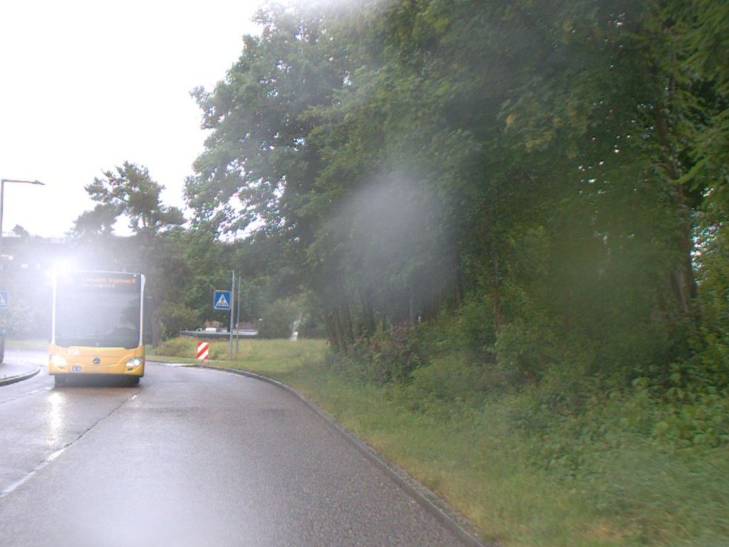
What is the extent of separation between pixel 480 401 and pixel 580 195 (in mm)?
6068

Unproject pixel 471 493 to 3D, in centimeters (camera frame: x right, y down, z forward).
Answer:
(89, 174, 951)

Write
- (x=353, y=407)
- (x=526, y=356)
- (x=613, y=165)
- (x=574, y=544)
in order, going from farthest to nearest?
(x=353, y=407)
(x=526, y=356)
(x=613, y=165)
(x=574, y=544)

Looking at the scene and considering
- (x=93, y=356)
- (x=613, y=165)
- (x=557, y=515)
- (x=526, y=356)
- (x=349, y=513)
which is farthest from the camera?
(x=93, y=356)

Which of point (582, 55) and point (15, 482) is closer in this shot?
point (15, 482)

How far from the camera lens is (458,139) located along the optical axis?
43.0 ft

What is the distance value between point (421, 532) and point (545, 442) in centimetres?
539

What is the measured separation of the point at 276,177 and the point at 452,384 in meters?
18.0

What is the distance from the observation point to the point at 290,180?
114 feet

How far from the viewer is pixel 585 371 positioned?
48.0 feet

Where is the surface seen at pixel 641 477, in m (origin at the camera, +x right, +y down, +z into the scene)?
(1.88, 1.33, 7.92)

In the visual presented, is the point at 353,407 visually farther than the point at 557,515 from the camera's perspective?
Yes

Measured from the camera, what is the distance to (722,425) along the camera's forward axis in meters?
10.8

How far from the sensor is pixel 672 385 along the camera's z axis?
578 inches

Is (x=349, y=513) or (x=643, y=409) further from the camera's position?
(x=643, y=409)

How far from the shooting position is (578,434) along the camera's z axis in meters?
13.2

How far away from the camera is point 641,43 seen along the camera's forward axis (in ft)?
43.7

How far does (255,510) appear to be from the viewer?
9.38 meters

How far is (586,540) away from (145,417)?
42.1 ft

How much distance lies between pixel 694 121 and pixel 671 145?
193 centimetres

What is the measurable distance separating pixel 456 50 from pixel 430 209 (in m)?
4.50

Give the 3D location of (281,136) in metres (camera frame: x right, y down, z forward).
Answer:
(-2.89, -4.50, 39.39)

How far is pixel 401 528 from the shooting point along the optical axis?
29.0 ft
